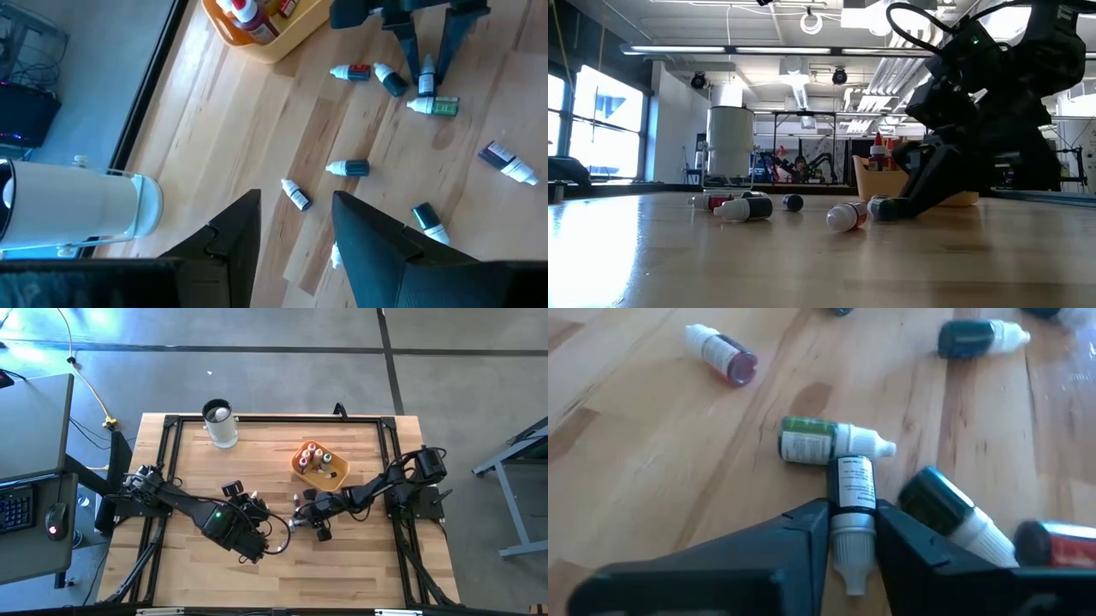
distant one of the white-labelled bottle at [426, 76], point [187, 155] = Point [187, 155].
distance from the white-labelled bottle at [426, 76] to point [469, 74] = 45 mm.
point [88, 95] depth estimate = 2432 mm.
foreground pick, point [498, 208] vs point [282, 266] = Point [498, 208].
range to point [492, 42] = 287 mm.
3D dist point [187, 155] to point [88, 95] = 2545 mm.
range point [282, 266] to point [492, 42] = 344 mm.
